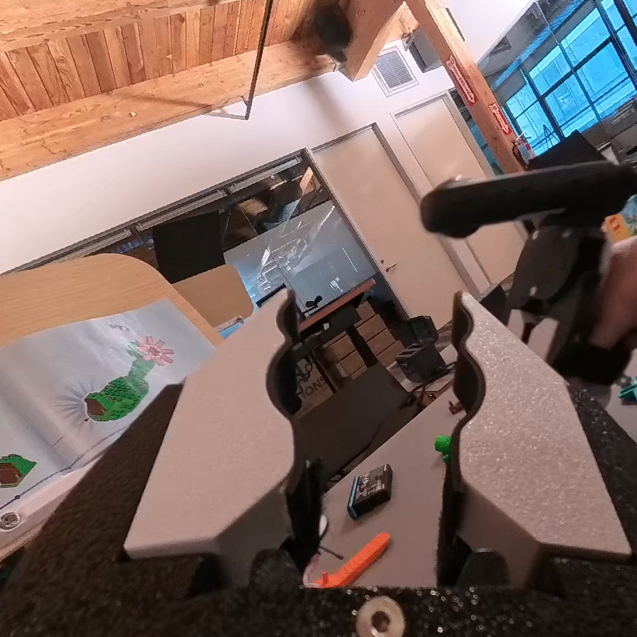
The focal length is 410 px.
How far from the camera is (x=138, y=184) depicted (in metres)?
3.999

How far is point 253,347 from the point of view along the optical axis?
10.6 cm

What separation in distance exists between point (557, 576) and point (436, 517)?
0.270 m

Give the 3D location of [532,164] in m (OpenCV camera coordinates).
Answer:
(1.434, -1.009, 2.580)

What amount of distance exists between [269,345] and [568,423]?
0.230ft

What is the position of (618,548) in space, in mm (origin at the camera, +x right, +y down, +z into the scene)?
(45, 34, 54)

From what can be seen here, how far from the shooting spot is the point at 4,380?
0.393 meters

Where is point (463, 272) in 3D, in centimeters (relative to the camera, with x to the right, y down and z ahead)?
(180.1, -55.4, 480.9)

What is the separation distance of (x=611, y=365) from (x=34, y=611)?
0.883 ft

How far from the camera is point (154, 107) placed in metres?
4.041

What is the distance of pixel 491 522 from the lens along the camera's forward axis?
0.063 metres

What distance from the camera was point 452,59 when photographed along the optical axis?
11.785ft

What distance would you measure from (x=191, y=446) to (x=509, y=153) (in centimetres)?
416.4

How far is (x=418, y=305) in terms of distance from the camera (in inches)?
181.66

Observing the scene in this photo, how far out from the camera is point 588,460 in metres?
0.067

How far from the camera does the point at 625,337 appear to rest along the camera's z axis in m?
0.220
